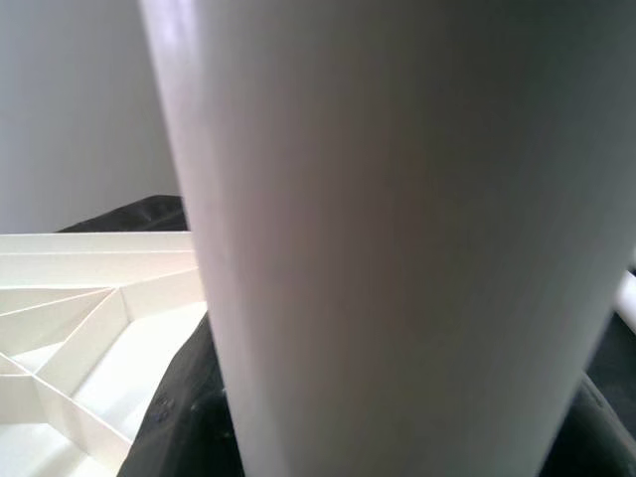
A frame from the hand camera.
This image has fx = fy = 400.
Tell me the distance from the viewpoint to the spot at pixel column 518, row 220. 4.6 cm
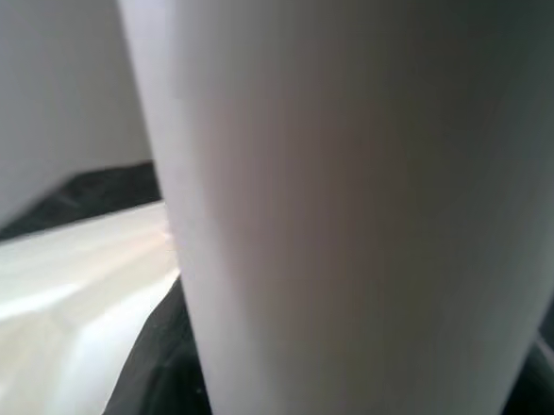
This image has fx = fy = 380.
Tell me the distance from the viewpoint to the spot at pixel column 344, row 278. 5.1 cm
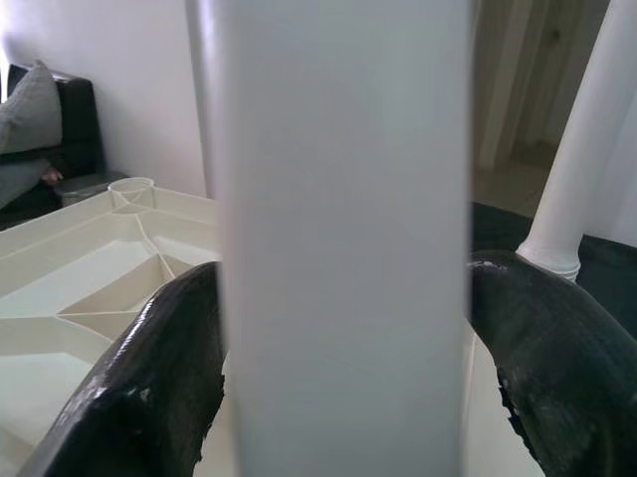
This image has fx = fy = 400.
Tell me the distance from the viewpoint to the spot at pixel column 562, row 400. 6.2 cm
